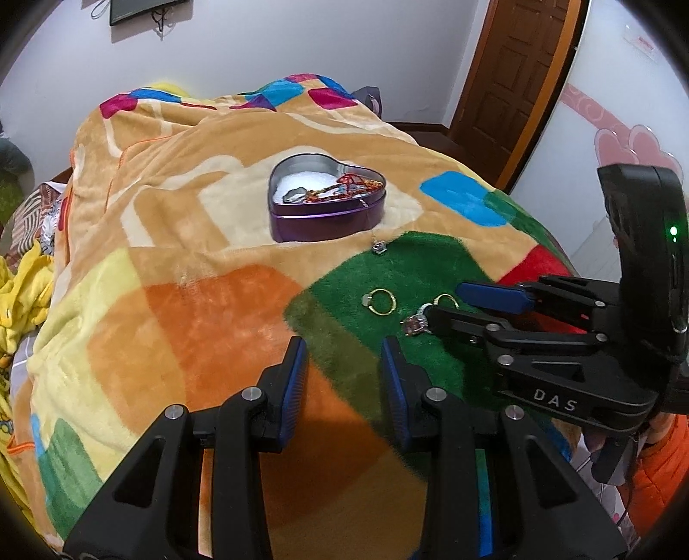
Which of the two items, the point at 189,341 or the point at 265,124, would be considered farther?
the point at 265,124

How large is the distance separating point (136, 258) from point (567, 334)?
0.245 meters

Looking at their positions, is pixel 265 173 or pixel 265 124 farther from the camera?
pixel 265 124

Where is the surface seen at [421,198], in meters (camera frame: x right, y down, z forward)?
(0.077, -0.081, 0.253)

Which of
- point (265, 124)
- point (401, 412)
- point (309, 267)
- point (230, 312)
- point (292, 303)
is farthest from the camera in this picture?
point (265, 124)

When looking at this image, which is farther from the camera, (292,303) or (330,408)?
(292,303)

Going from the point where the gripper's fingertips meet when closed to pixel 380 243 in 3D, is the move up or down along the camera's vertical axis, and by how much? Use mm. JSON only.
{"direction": "up", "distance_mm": 60}

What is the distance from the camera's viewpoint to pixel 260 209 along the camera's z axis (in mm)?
219

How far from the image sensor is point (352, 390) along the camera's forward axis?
0.408 ft

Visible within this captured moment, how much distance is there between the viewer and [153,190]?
203 mm

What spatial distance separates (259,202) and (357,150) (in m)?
0.150

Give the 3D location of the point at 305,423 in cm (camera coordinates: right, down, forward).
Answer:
(-1.7, 6.4, 10.3)

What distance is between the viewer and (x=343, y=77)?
1251 millimetres

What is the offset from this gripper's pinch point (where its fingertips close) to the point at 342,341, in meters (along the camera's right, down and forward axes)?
(-0.002, 0.001, 0.017)

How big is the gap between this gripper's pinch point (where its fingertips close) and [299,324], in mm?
32

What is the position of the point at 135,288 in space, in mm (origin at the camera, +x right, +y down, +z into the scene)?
(-124, 6, 120)

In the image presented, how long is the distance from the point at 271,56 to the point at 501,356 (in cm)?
152.6

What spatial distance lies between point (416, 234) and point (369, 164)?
129 mm

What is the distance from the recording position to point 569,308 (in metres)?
0.122

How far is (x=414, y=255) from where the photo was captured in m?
0.193

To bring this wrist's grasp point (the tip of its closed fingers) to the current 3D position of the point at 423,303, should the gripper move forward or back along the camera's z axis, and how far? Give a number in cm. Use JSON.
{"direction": "forward", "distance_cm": 4.1}

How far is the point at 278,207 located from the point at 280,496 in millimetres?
170

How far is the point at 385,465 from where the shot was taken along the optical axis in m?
0.098

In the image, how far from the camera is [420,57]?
4.212 feet

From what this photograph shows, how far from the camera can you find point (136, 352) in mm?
92

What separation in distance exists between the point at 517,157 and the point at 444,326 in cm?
118.5

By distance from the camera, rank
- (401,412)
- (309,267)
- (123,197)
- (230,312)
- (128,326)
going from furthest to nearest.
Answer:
(123,197) → (309,267) → (230,312) → (128,326) → (401,412)
